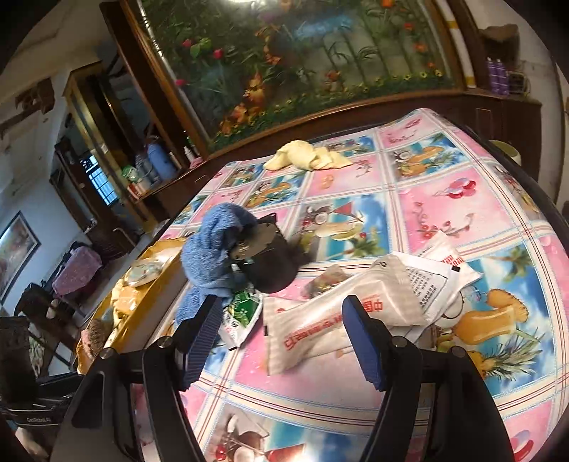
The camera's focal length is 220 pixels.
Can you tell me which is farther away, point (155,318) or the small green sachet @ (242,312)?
point (155,318)
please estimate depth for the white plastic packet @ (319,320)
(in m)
0.148
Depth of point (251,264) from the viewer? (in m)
0.201
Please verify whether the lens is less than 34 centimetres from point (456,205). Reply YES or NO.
YES
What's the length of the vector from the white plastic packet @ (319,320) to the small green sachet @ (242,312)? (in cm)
8.6
